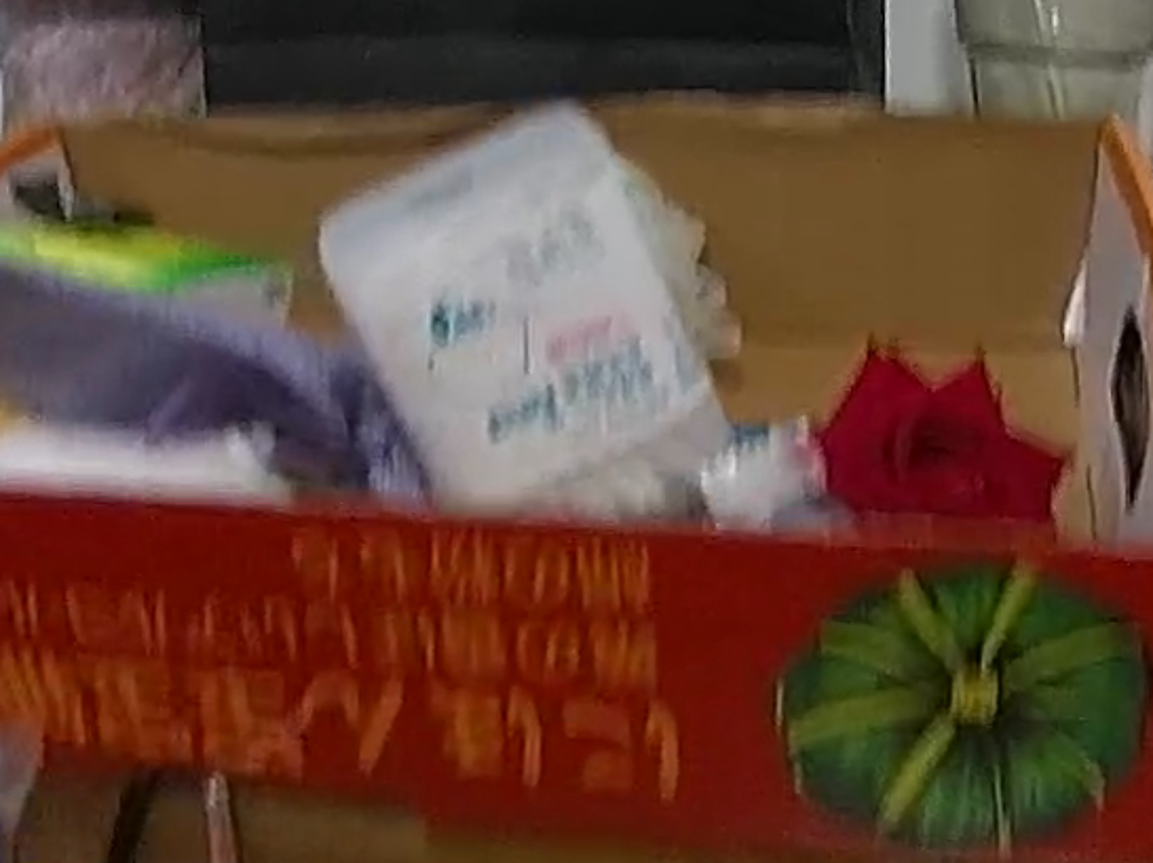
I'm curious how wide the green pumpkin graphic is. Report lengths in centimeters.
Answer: 5.9 cm.
